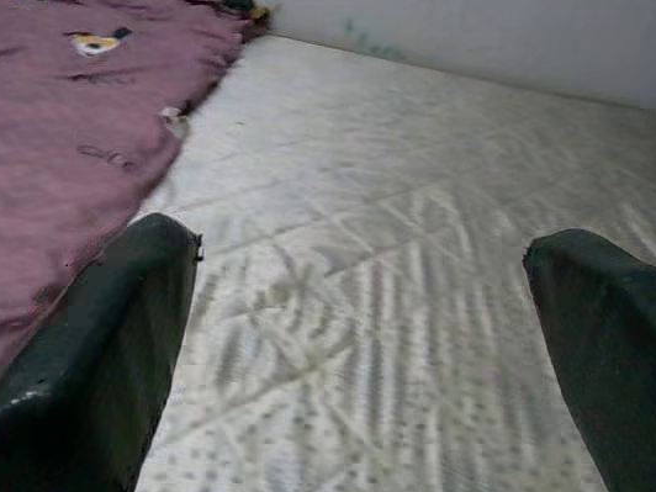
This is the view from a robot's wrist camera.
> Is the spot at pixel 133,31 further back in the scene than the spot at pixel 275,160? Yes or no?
Yes.
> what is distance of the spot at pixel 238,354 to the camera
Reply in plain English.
The depth at the spot at pixel 238,354 is 0.494 m.
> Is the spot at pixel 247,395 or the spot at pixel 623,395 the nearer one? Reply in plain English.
When the spot at pixel 247,395 and the spot at pixel 623,395 are compared by distance to the camera, the closer is the spot at pixel 623,395.
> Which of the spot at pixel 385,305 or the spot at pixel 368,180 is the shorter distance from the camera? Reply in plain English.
Between the spot at pixel 385,305 and the spot at pixel 368,180, the lens is nearest to the spot at pixel 385,305.
